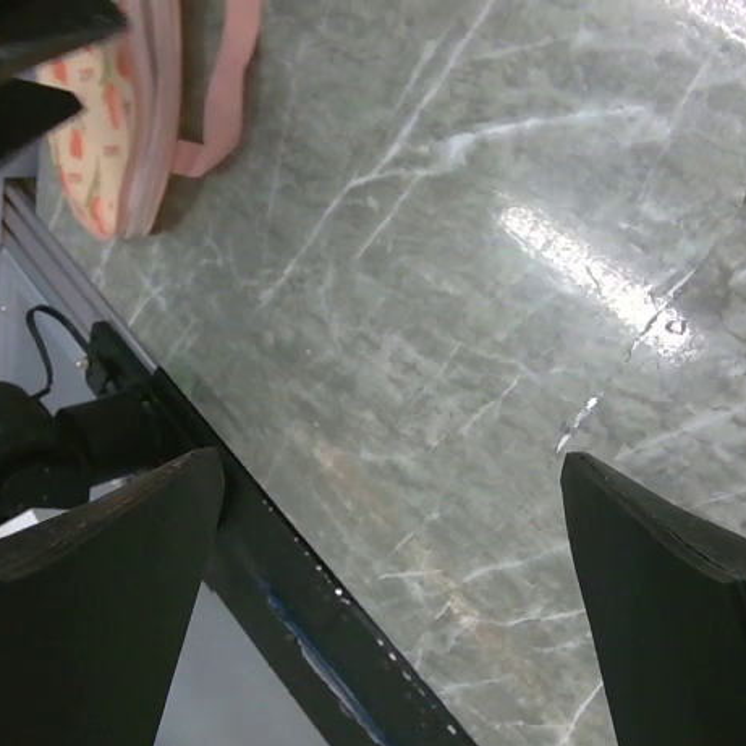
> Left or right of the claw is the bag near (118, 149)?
left
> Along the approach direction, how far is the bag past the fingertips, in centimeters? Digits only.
30.0
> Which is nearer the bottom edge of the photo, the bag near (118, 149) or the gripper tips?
the gripper tips
